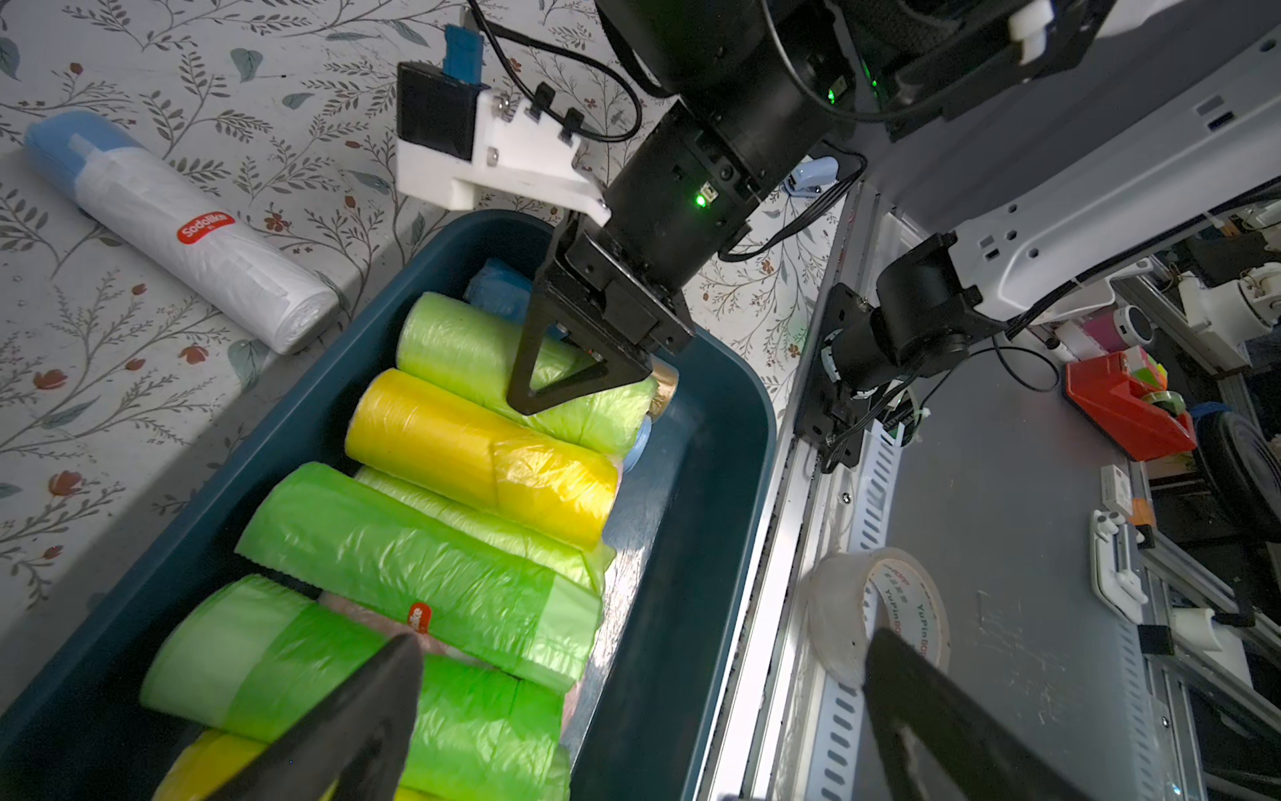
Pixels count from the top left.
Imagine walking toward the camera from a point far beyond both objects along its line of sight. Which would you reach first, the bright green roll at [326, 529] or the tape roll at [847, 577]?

the tape roll

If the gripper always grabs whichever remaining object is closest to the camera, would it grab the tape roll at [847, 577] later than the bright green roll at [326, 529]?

yes

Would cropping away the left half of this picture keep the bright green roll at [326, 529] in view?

no

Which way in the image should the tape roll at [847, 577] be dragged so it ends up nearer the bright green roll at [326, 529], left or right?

left

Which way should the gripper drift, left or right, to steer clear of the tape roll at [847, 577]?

left

